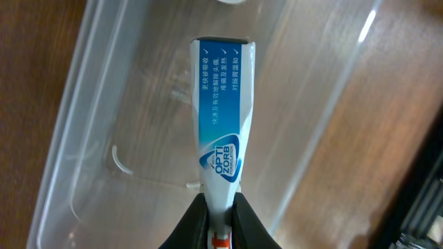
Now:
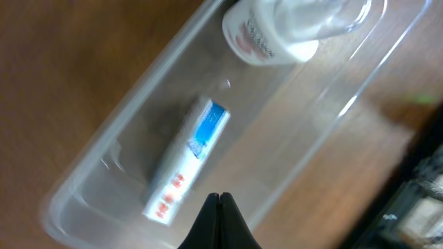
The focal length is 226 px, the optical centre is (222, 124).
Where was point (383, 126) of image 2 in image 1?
[428, 29]
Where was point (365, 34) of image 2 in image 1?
out of view
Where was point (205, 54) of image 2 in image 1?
[173, 9]
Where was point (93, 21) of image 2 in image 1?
[27, 12]
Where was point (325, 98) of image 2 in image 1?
[341, 16]
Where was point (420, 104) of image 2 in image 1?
out of view
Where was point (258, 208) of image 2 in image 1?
[294, 170]
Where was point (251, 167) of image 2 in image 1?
[272, 126]
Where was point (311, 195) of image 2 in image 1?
[353, 139]
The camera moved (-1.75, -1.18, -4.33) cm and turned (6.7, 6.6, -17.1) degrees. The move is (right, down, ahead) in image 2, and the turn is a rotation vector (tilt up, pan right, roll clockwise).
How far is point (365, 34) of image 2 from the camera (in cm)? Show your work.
In image 1: out of view, so can't triangulate
Depth by eye: about 28.7 cm
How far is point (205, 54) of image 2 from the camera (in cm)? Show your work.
In image 1: (173, 9)
Lens distortion: small
Corrected for the turn = (173, 9) rotated by (-6.7, -6.6, 17.1) degrees = (180, 25)
Disparity in y = 25 - 54 = -29 px
Pixels from centre = 25 - 124 = -99 px
Depth = (focal length * move down - pixels from centre * move ahead) / disparity = (226 * (-1.18) - (-99) * (-4.33)) / (-29) = (-266.68 - 428.67) / (-29) = -695.35 / (-29) = 24.0 cm
